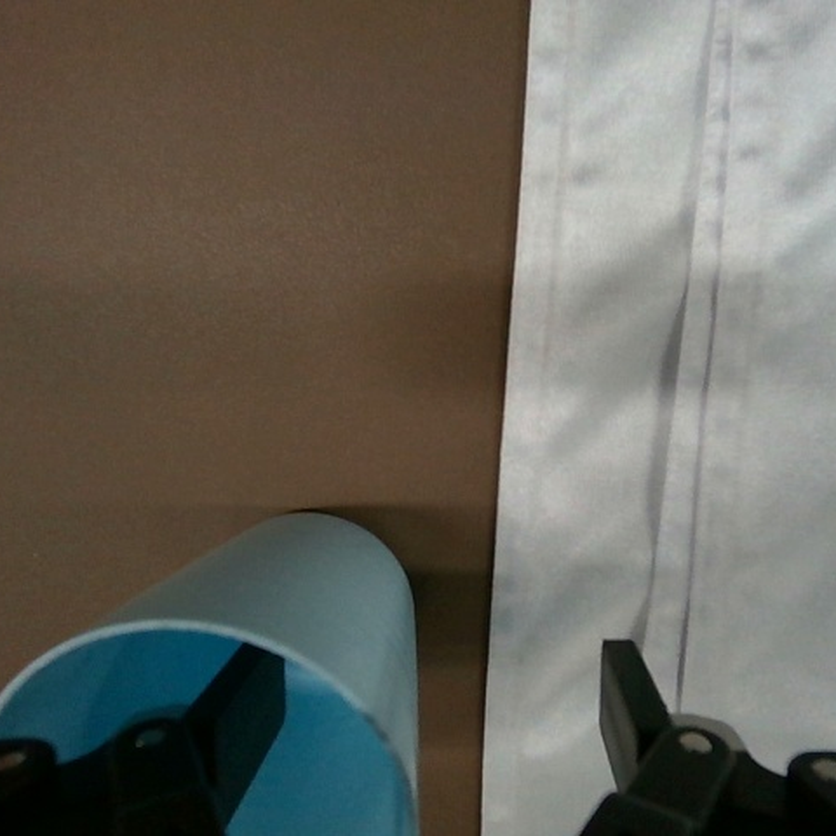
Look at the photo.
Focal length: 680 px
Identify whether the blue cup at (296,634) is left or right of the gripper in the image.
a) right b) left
b
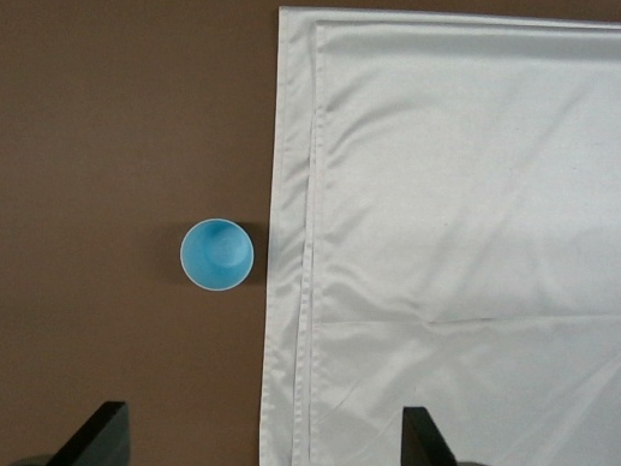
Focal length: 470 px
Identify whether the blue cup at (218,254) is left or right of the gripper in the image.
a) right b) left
b
